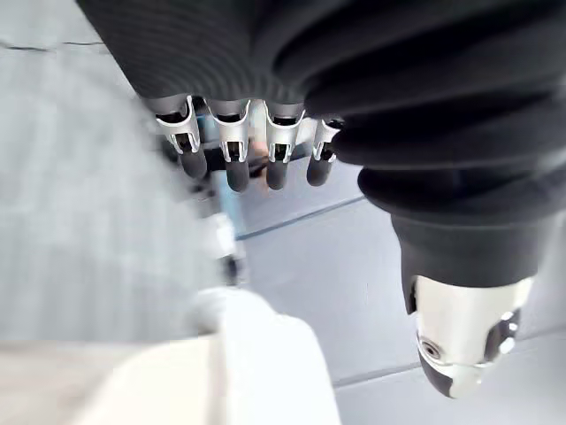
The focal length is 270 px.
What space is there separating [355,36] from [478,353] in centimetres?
16.7

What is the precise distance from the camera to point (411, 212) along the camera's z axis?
0.069 meters

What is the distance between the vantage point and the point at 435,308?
0.123 metres

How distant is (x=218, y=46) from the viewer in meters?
0.068

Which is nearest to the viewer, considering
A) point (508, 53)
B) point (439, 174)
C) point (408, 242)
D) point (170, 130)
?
point (508, 53)

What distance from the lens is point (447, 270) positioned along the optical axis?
0.092 meters

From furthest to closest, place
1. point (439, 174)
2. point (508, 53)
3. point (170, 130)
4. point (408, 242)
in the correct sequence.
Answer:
point (170, 130)
point (408, 242)
point (439, 174)
point (508, 53)

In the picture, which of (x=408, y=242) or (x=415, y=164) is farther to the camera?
(x=408, y=242)

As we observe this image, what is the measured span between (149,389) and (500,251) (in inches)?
7.13

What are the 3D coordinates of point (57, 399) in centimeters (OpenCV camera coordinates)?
(-12.1, 9.3, 13.7)

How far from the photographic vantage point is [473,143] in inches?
1.93

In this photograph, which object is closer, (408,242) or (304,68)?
(304,68)

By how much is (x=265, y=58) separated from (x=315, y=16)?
1.5cm

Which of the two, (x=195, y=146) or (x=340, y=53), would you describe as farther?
(x=195, y=146)

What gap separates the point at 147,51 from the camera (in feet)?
0.230

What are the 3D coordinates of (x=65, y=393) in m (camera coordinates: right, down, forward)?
(-0.118, 0.091, 0.140)

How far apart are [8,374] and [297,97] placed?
209 millimetres

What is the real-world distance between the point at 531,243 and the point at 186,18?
102 millimetres

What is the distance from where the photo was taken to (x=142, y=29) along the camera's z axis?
0.064 m

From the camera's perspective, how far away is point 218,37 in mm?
65

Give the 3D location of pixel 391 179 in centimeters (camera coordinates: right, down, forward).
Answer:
(2.8, -1.1, 7.3)

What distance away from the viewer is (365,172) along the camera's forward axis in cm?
8.2
